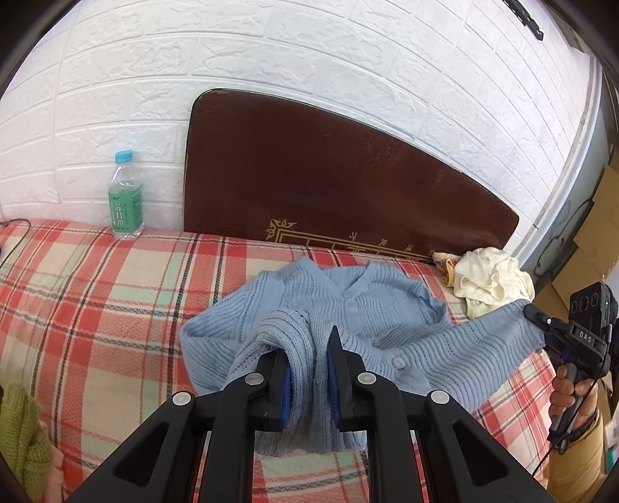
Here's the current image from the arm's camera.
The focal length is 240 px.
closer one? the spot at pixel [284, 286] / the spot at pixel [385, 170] Should be the spot at pixel [284, 286].
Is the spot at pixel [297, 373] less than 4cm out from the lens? No
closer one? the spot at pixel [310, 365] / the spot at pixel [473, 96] It looks like the spot at pixel [310, 365] is nearer.
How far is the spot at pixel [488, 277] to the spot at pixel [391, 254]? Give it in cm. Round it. Roughly 26cm in a straight line.
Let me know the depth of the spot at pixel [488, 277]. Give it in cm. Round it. 47cm, roughly.
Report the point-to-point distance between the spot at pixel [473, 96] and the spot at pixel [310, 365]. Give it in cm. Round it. It comes to 54cm.
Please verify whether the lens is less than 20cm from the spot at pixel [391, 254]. No
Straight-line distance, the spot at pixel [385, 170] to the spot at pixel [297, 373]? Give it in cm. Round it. 38cm or so.
